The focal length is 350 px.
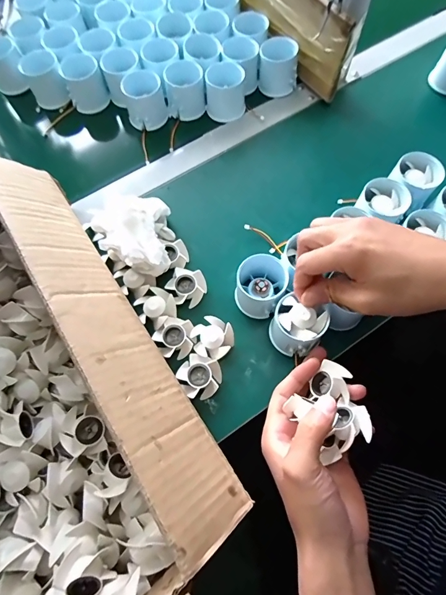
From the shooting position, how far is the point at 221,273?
416mm

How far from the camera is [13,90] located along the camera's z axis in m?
0.537

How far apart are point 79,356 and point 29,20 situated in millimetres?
560

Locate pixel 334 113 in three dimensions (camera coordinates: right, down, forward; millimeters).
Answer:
(159, -261, 501)

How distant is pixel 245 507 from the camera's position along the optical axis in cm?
26.7

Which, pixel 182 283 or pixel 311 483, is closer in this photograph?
pixel 311 483

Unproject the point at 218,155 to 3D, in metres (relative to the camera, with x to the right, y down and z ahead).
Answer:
(-0.005, -0.194, 0.481)

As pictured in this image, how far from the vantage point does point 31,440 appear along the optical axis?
0.308 meters

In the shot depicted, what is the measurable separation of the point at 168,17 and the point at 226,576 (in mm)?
1656

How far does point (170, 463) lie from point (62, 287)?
16.3 cm

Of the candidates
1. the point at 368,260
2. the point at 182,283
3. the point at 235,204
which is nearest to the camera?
the point at 368,260

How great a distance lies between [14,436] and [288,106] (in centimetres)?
52.0

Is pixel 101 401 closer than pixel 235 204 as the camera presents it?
Yes

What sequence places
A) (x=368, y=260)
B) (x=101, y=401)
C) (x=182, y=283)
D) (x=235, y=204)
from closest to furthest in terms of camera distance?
(x=101, y=401)
(x=368, y=260)
(x=182, y=283)
(x=235, y=204)

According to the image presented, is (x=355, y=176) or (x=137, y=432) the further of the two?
(x=355, y=176)

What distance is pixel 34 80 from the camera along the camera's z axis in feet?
1.613

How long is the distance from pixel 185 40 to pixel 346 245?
42.6cm

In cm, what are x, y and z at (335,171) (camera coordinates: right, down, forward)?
(14.8, -16.5, 46.4)

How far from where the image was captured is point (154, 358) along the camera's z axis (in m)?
0.308

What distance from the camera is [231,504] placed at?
0.261m

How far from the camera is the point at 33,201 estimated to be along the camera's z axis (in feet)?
1.111

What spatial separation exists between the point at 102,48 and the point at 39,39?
0.105 metres

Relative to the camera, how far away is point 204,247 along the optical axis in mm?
429
